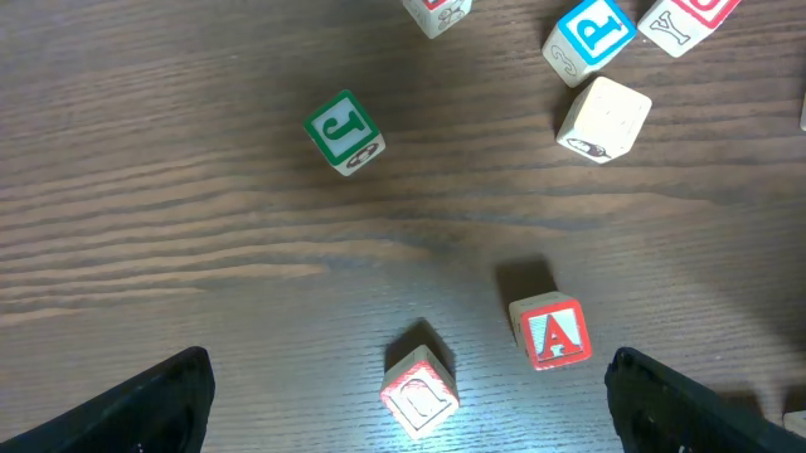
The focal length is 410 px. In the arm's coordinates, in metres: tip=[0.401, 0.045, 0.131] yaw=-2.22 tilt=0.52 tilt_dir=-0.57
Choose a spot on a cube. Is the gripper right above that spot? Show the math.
Cube: pixel (552, 334)
Where the gripper would land: (413, 303)
Error right in the picture ≈ 0.068 m
Error up in the picture ≈ -0.011 m
Picture right, in the arm's axes = (cos(yaw), sin(yaw)) = (cos(-2.22), sin(-2.22)) = (-0.605, -0.797)
Picture up, in the arm's axes = (-sin(yaw), cos(yaw)) = (0.797, -0.605)
Move = error right × picture right + error up × picture up = 0.068 × (-0.605, -0.797) + (-0.011) × (0.797, -0.605) = (-0.050, -0.048) m
Target = tip + move = (0.401, 0.045) + (-0.050, -0.048) = (0.351, -0.003) m
Distance to move = √((-0.050)² + (-0.048)²) = 0.069 m
Lined up (within 0.02 m)? 0.069 ≥ 0.02, so no
